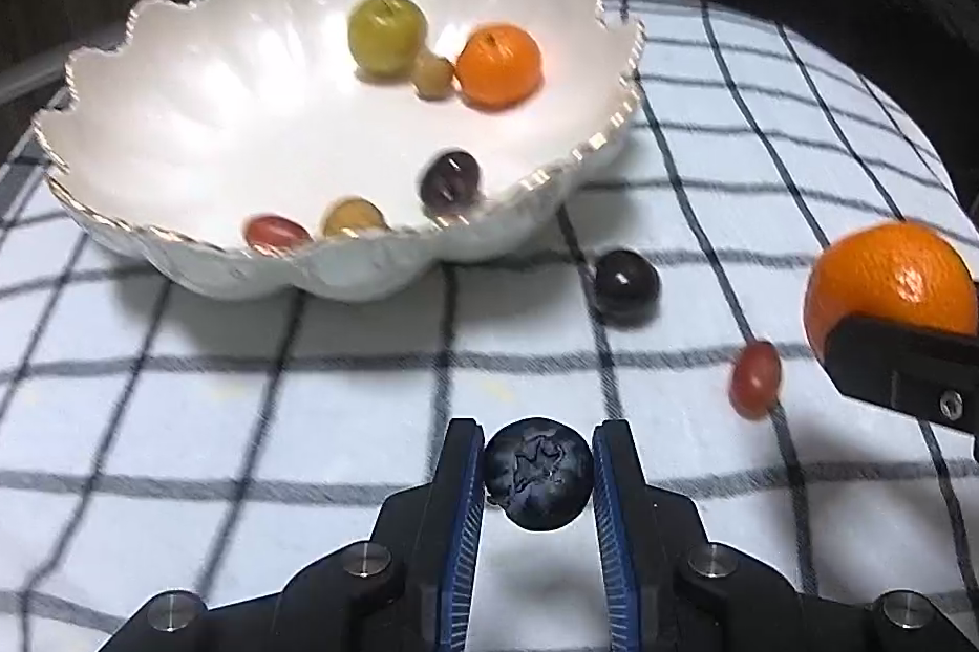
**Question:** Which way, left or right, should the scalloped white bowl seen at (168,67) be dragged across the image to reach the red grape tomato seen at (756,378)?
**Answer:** right

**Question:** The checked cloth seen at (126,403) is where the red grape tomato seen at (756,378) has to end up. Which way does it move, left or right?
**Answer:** left

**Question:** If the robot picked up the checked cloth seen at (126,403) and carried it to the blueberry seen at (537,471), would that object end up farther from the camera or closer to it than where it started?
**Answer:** closer

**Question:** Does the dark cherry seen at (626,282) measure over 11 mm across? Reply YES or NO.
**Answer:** YES

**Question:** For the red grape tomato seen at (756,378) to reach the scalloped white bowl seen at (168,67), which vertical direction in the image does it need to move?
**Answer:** up

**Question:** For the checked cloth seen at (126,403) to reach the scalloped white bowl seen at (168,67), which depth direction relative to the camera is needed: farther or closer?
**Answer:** farther

